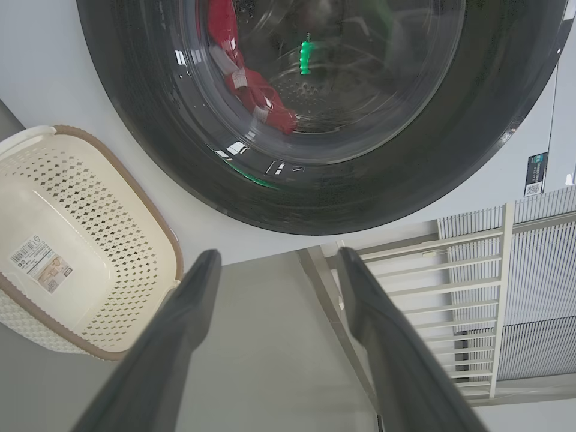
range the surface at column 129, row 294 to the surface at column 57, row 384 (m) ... 0.166
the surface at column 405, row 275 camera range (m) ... 1.885
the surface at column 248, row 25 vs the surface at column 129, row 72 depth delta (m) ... 0.090
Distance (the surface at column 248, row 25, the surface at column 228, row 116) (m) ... 0.141
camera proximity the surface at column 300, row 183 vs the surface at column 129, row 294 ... surface at column 300, row 183
